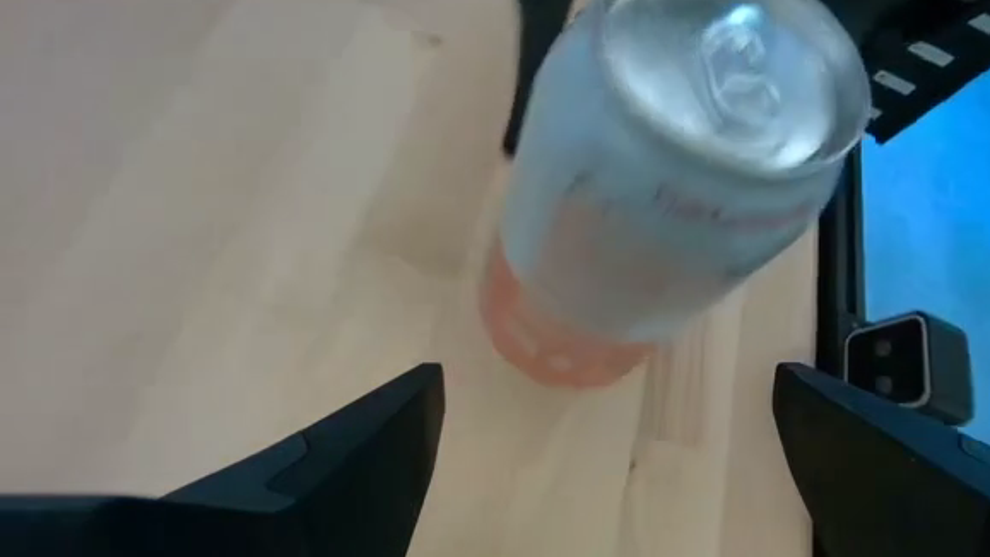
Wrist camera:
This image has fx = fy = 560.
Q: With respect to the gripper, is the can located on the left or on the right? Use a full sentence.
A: To center on the can, the arm must translate right.
